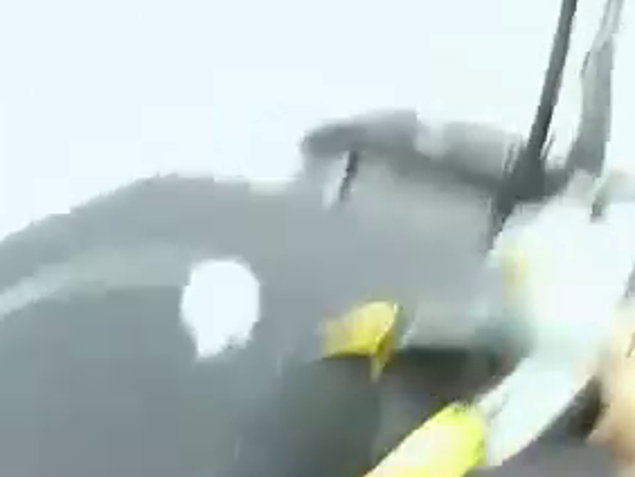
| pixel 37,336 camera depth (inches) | 14.9 |
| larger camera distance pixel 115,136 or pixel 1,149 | pixel 115,136 |
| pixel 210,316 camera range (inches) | 18.4 |
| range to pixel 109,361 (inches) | 14.4 |
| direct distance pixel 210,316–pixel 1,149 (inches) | 13.4 |
